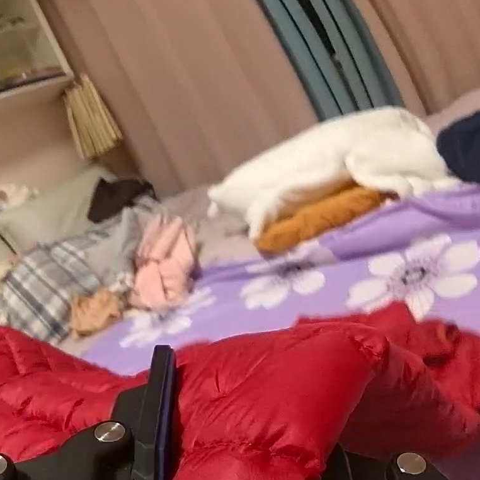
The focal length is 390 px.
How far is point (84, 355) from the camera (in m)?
0.974
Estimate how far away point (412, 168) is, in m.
0.678
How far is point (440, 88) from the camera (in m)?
1.110
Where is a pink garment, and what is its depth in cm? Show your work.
Position in the image: (165, 255)
Edge pixels: (135, 258), (194, 267)
Span in pixels = √((194 - 135)² + (267 - 258)²) = 60 px
Actual span ≈ 16.5 cm
Distance from the camera = focal length · actual span / span in pixels = 390 · 16.5 / 60 = 107.2 cm
